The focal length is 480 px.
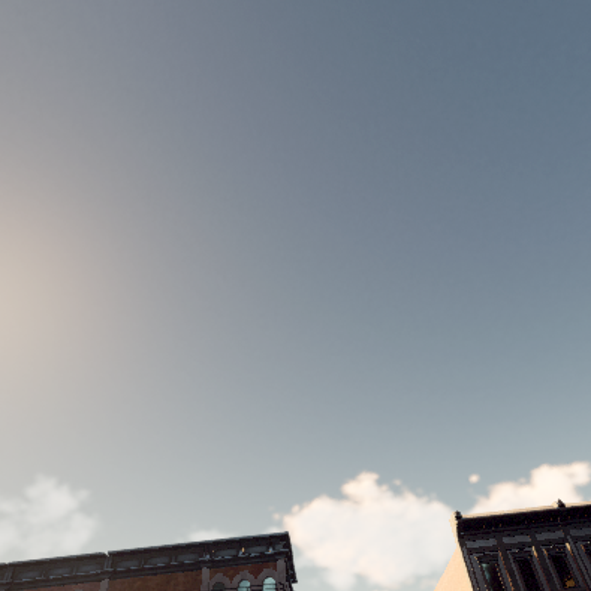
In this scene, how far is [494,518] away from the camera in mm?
21852

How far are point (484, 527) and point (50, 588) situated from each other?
62.9 ft

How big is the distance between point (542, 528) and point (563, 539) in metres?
0.94

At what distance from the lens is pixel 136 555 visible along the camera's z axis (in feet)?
62.7

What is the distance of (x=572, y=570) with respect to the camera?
67.5 ft

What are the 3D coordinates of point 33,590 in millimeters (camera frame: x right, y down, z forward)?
(-10398, 11879, 18422)

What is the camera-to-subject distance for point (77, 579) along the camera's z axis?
1855cm

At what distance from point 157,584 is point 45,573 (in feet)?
15.5

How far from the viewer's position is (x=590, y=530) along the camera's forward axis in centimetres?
2171

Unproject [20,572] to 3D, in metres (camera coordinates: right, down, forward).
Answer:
(-11.20, 11.44, 18.94)

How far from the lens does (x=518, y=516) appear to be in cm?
2188

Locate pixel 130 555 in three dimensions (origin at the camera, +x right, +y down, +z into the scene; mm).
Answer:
(-6775, 10908, 19139)

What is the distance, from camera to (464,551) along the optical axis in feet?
70.1

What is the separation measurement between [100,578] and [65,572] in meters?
1.66

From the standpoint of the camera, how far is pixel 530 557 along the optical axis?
21079mm

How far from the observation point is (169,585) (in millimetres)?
18183
